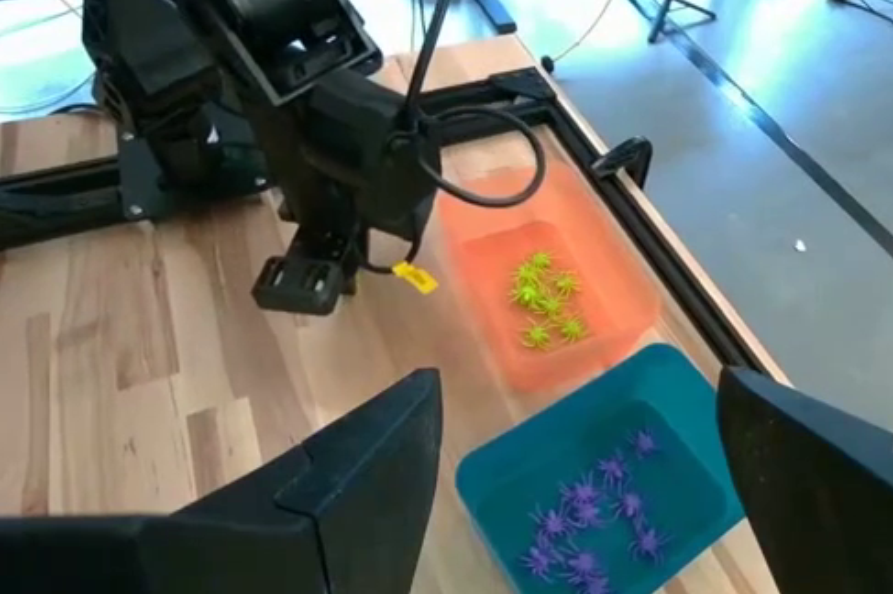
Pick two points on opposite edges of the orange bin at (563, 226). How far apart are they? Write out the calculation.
Actual size ≈ 14.8 cm
Edges: (471, 308), (620, 235)
Size in the image = √((620 - 471)² + (308 - 235)²) = 166 px
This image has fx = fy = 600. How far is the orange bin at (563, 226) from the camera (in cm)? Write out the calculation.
Distance from the camera = focal length · actual size / size in the image = 600 · 14.8 / 166 = 53.5 cm
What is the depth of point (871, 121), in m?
2.236
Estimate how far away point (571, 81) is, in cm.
223.3
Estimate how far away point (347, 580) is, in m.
0.065
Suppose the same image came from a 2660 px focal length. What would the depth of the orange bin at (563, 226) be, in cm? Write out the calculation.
Distance from the camera = focal length · actual size / size in the image = 2660 · 14.8 / 166 = 237.2 cm
